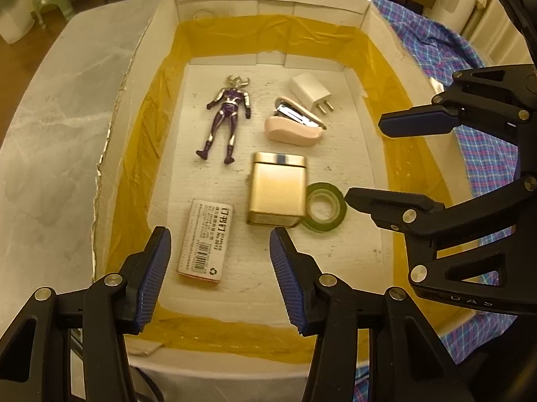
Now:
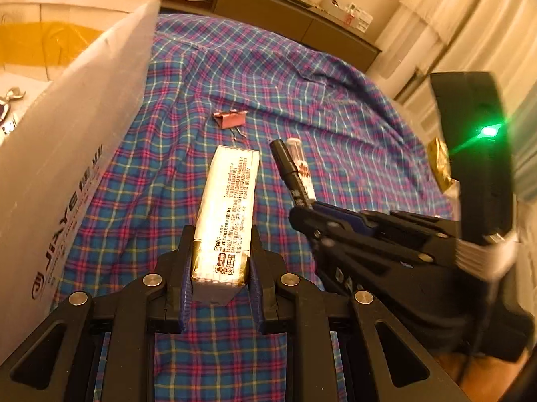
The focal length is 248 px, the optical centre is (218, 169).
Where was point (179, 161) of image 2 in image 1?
hidden
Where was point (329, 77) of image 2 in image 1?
[437, 39]
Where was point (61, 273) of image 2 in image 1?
hidden
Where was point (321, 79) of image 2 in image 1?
[432, 41]
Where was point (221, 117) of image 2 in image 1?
hidden
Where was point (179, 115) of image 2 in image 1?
hidden
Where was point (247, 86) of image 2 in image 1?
hidden
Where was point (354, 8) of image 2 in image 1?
out of view
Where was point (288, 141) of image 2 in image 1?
hidden
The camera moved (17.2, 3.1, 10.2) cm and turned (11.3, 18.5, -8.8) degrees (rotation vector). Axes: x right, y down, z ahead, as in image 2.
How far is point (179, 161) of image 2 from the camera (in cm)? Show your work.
Same point in image 1: hidden, so can't triangulate
Depth by eye ≈ 21.1 cm
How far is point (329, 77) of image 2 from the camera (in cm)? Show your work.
Same point in image 1: (437, 39)
Lens distortion: too large to triangulate
Depth by eye ≈ 38.9 cm
